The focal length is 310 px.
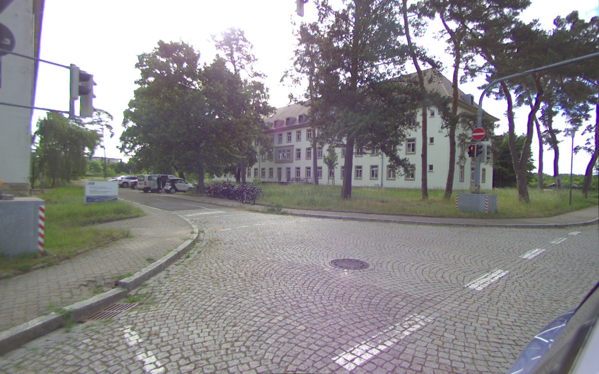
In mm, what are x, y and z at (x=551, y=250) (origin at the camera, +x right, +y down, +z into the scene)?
(5888, 1473, 7121)

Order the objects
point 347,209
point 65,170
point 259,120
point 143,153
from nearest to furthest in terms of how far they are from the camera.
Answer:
point 347,209
point 65,170
point 143,153
point 259,120

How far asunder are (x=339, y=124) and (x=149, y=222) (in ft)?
29.2

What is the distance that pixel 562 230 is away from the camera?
35.9 feet

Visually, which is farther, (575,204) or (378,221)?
(575,204)

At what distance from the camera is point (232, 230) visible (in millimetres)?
9534

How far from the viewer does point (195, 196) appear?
83.8 feet

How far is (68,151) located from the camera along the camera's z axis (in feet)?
94.5

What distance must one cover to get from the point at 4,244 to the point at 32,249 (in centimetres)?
37

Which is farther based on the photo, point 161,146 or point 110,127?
point 110,127

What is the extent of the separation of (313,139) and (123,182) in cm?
3587

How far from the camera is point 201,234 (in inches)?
357

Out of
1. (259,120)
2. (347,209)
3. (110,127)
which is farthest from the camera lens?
(110,127)

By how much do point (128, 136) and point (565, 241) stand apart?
52.3 meters

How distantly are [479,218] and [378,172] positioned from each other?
1305 inches

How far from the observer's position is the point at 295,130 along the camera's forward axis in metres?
61.3

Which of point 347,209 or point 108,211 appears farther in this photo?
point 347,209

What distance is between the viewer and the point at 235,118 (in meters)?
28.7

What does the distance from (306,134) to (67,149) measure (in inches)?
1488

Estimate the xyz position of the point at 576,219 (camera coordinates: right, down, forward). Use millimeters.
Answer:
(12841, 1610, 14170)

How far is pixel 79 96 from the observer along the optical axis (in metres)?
5.98

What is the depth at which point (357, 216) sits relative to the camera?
43.7 feet

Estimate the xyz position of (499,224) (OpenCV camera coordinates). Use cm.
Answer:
(818, 160, 1242)
